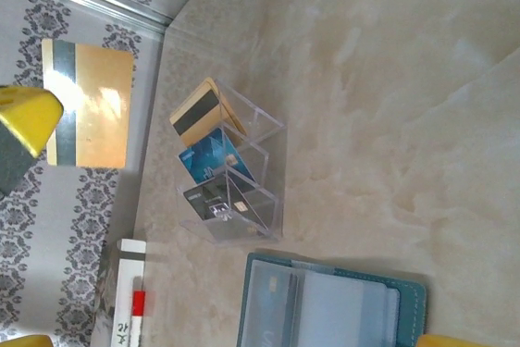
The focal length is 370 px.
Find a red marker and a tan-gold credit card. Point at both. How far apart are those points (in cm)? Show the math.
Red marker: at (139, 295), depth ≈ 56.2 cm
Tan-gold credit card: at (88, 76), depth ≈ 23.3 cm
Difference in the image plane ≈ 21.9 cm
Depth difference = 56.2 − 23.3 = 32.9 cm
Straight-line distance = √(difference in the image plane² + depth difference²) = √(21.9² + 32.9²) = 39.5 cm
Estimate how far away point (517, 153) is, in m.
0.148
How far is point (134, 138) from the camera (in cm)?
73.8
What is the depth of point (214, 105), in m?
0.286
